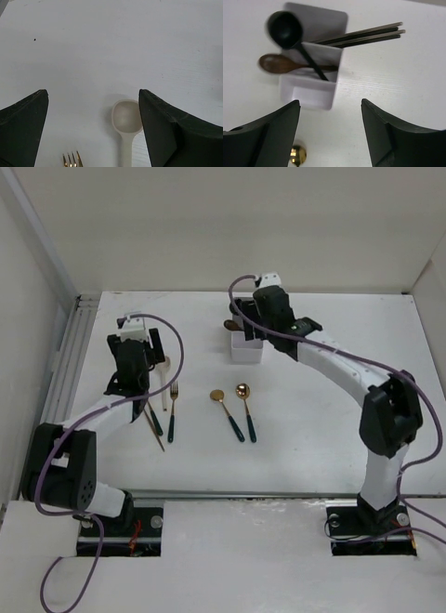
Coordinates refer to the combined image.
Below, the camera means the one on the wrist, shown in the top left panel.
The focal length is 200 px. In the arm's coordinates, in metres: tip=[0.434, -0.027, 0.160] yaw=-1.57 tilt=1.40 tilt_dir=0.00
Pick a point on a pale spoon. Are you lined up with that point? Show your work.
Pale spoon: at (126, 117)
Where the gripper would land if it went straight down: (94, 135)
Offset right in the picture: about 0.044 m
Offset up in the picture: about 0.020 m
Picture right, in the arm's axes = (cos(yaw), sin(yaw)) = (cos(-1.57), sin(-1.57)) = (0.001, -1.000)
Picture up, in the arm's axes = (-sin(yaw), cos(yaw)) = (1.000, 0.001)
Move = offset right * picture right + offset up * picture up = 0.044 * (0.001, -1.000) + 0.020 * (1.000, 0.001) = (0.020, -0.044) m
New position = tip + move = (0.434, -0.027) + (0.020, -0.044) = (0.454, -0.071) m
Distance to move = sqrt(0.020^2 + (-0.044)^2) = 0.048 m
Lined up (within 0.02 m)? 0.048 >= 0.02, so no
